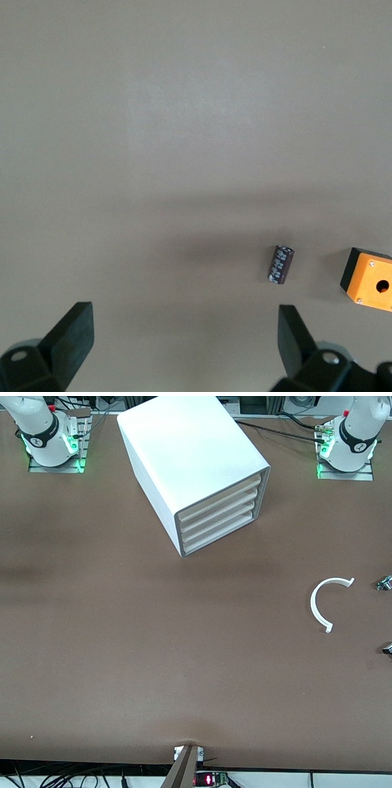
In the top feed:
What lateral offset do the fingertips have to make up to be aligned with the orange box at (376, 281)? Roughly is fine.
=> 28 centimetres to the right.
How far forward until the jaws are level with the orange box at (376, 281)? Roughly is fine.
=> 32 centimetres.
